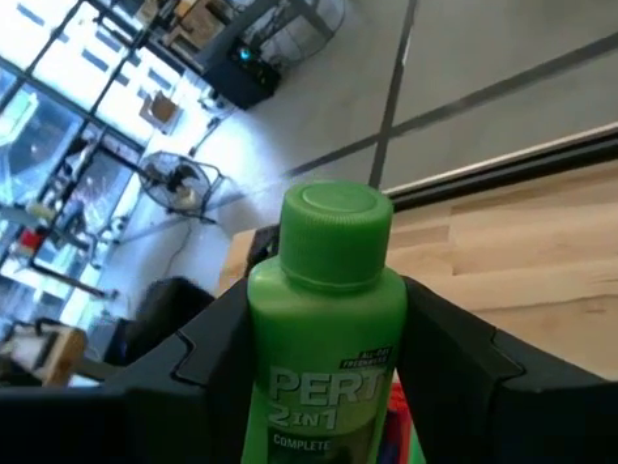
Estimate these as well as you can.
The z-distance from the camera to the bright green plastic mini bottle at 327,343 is 0.09 metres.
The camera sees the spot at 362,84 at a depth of 2.71 metres.
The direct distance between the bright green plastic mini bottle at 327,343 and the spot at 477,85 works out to 2.13 metres.
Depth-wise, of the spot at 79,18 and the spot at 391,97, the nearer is the spot at 391,97.
